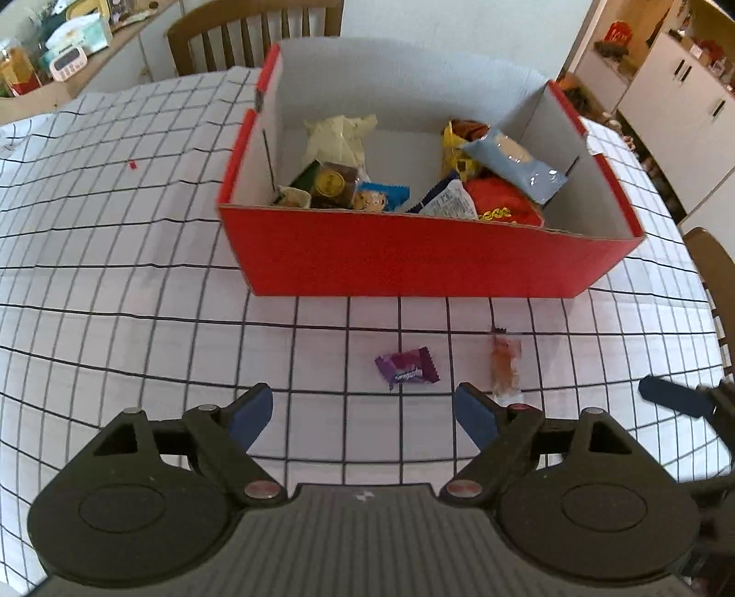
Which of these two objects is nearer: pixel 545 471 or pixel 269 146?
pixel 545 471

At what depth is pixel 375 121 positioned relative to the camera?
27.7 centimetres

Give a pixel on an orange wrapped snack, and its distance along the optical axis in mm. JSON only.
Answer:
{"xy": [504, 364], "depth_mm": 241}

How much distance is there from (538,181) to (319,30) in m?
0.848

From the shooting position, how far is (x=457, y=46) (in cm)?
86.8

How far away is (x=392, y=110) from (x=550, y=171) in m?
0.173

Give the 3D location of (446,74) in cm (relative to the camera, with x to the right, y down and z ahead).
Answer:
(8.2, -22.9, 27.8)

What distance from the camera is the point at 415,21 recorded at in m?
0.788

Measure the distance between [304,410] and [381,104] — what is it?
29.7 centimetres

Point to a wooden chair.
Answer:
[265, 8]

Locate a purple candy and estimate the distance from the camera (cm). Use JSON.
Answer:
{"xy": [407, 369], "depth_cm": 22.8}

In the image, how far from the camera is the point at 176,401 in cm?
21.5

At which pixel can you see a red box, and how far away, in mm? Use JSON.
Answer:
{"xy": [413, 256], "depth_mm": 200}

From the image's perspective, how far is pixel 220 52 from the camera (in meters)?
0.639

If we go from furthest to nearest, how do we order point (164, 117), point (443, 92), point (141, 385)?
point (164, 117) → point (443, 92) → point (141, 385)

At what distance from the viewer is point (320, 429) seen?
22.0 cm

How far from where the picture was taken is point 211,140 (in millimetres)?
321

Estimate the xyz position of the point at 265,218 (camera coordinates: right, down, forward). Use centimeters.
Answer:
(-4.8, -4.3, 16.1)

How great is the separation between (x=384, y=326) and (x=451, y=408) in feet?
0.254

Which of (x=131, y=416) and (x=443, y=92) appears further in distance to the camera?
(x=443, y=92)

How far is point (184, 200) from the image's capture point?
285 mm
